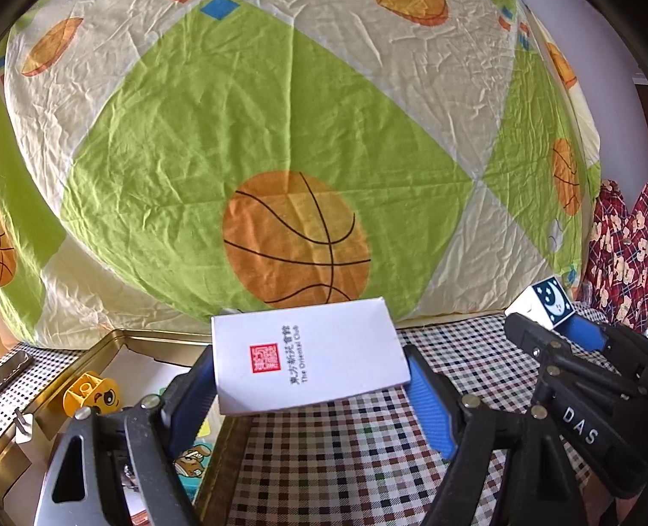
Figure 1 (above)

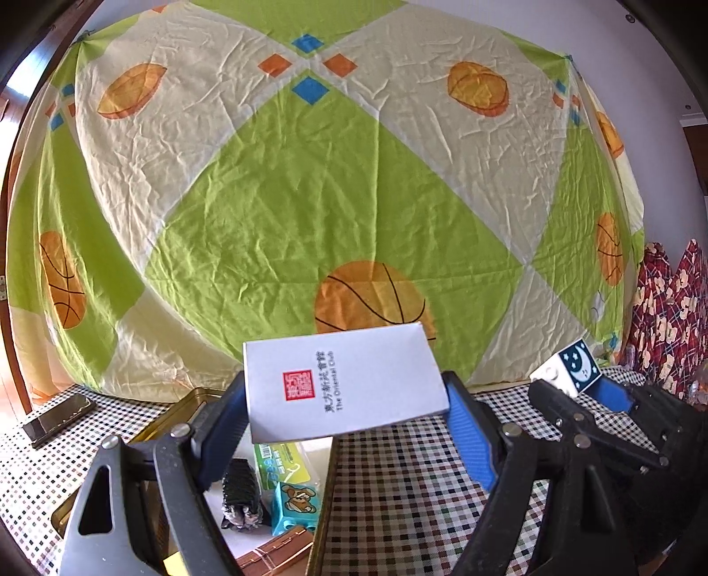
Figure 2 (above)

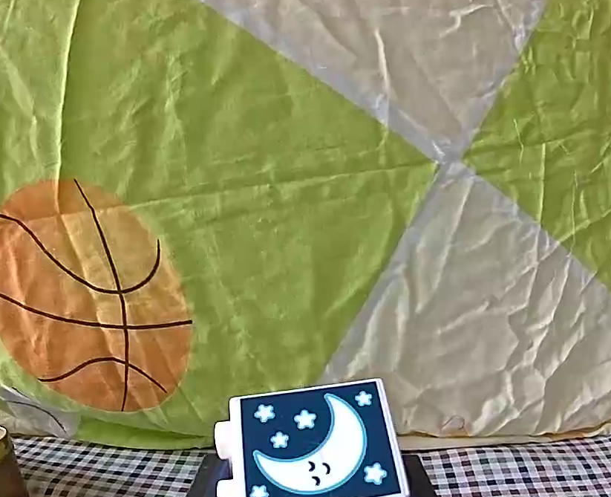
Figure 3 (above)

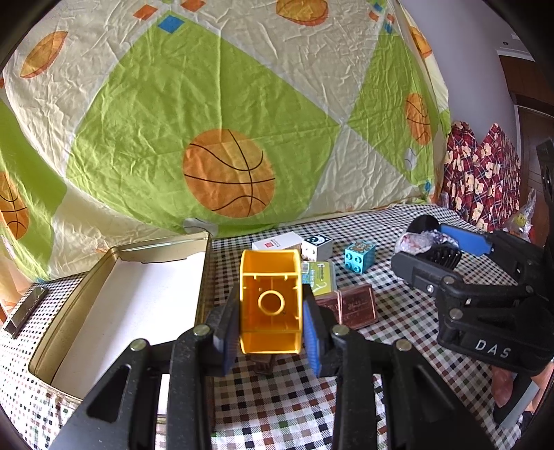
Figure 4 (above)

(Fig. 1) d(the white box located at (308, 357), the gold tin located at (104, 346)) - 0.287 m
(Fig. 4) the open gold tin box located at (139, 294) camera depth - 0.254 m
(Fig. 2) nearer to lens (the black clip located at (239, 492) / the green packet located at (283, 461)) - the black clip
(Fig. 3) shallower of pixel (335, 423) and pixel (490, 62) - pixel (335, 423)
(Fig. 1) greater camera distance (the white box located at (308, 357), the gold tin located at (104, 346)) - the gold tin
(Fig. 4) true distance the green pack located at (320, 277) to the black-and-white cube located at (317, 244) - 0.074 m
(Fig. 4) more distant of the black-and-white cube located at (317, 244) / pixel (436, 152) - pixel (436, 152)
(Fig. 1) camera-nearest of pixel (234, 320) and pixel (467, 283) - pixel (234, 320)
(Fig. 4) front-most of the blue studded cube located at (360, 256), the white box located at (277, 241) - the blue studded cube
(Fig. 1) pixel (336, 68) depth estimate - 0.226 m
